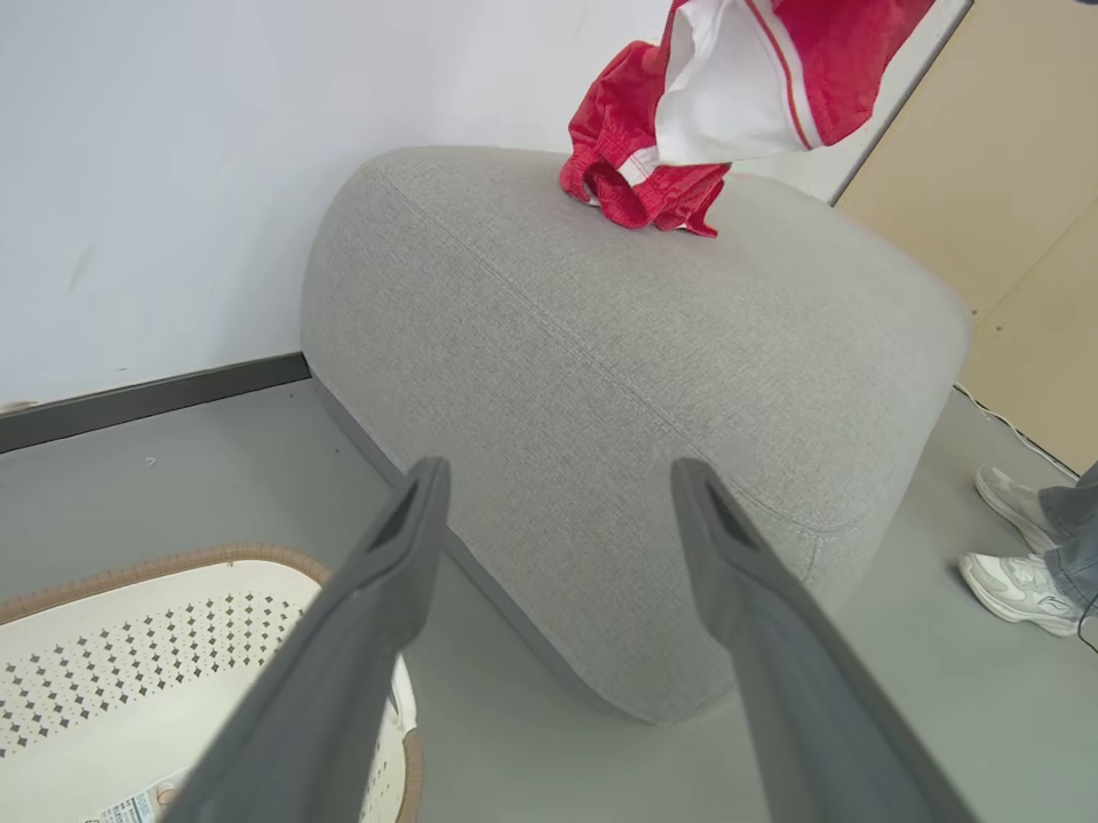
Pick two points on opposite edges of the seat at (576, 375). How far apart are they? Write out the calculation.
Real size ≈ 52.9 cm
Edge pixels: (321, 222), (874, 554)
Apparent size = √((874 - 321)² + (554 - 222)²) = 645 px
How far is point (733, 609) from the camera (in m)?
0.08
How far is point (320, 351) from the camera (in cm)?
55.7
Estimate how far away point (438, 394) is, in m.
0.46
